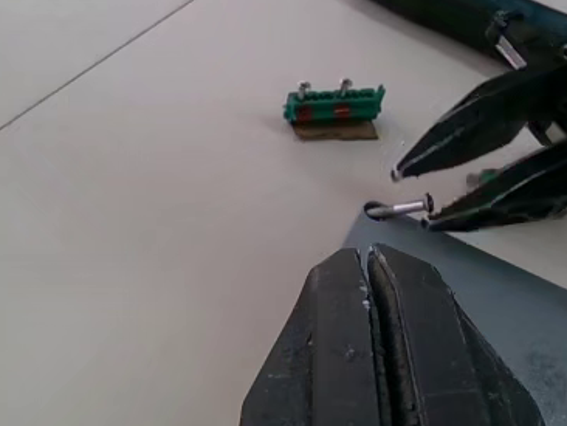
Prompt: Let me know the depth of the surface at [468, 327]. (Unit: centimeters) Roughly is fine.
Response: Roughly 7 centimeters.

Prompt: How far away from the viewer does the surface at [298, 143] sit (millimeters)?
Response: Roughly 281 millimeters.

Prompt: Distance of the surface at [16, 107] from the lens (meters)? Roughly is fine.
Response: I'd say 0.27 meters.

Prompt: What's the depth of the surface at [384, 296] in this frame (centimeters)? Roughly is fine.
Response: Around 8 centimeters.

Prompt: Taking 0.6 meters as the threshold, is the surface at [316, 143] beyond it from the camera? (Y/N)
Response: N

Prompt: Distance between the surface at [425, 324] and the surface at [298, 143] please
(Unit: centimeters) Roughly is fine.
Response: 22 centimeters or so.

